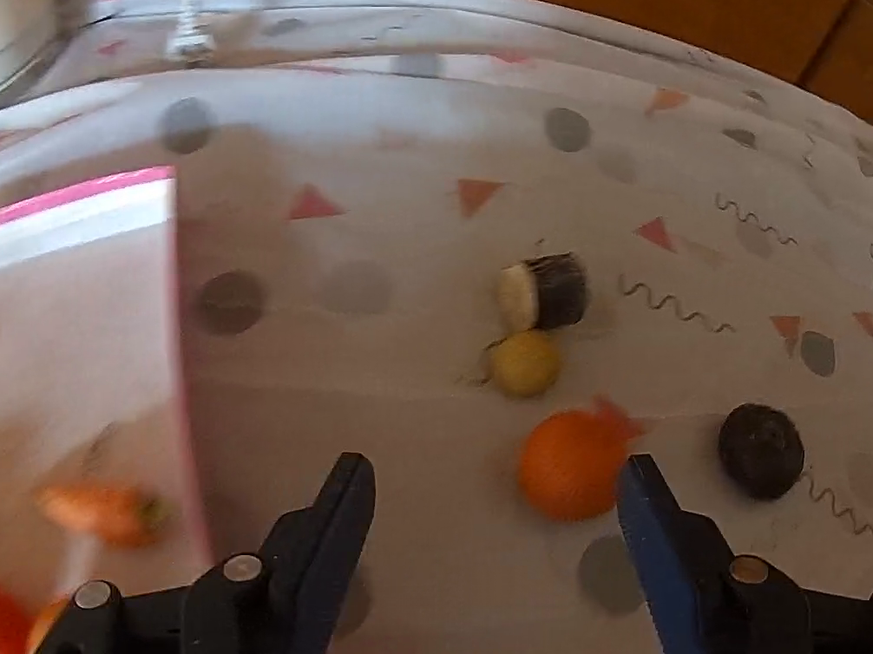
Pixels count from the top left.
Input: If the camera image is displayed rotated a half-turn, which side, left or right, would the orange fruit seen at (570, 466) be on relative to the dark round fruit seen at (761, 450)?
Output: right
Input: Placing cropped thumbnails of the small yellow fruit seen at (524, 363) and the dark round fruit seen at (761, 450) side by side in their original left-to-right order, which would be at the right end, the dark round fruit seen at (761, 450) or the small yellow fruit seen at (524, 363)?
Output: the dark round fruit
